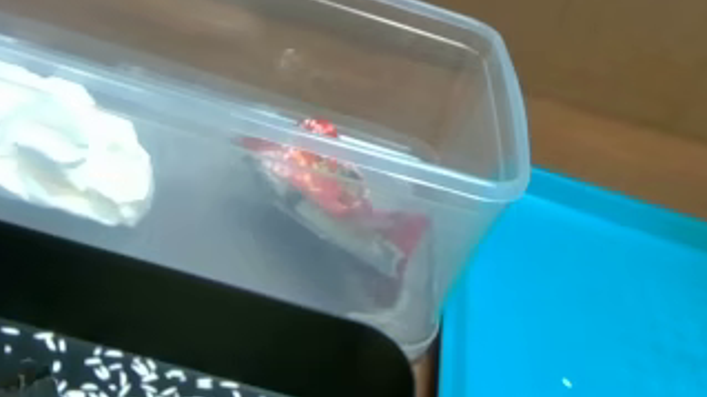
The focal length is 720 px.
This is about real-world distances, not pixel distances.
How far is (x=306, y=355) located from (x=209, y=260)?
0.186 feet

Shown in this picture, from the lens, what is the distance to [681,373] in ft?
1.220

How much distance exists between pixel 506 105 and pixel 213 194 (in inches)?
5.59

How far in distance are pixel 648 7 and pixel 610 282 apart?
277mm

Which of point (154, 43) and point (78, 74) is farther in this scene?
point (154, 43)

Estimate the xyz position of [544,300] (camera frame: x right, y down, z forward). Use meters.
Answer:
(0.104, 0.055, 0.390)

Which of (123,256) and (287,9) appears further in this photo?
(287,9)

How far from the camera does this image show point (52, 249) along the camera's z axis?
27.5 centimetres

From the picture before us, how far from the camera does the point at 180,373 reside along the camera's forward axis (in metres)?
0.292

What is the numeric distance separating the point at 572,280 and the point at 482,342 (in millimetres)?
91

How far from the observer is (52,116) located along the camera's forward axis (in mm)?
271

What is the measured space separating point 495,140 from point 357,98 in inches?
5.55

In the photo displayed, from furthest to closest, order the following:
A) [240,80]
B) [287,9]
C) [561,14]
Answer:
[561,14] → [240,80] → [287,9]

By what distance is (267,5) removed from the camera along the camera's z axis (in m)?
0.417

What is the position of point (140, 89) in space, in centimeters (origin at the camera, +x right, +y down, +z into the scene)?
(-7.4, -3.8, 25.5)

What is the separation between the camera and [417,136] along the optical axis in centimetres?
45.8

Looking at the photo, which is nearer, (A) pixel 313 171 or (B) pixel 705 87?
(A) pixel 313 171

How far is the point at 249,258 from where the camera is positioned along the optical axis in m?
0.300

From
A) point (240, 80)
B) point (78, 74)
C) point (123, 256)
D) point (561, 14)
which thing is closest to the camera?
point (78, 74)

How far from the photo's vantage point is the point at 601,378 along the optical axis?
0.354m

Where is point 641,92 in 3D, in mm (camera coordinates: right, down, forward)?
(258, -95, 620)

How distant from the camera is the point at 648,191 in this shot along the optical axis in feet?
1.755

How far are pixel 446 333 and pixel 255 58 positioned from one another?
0.678 ft
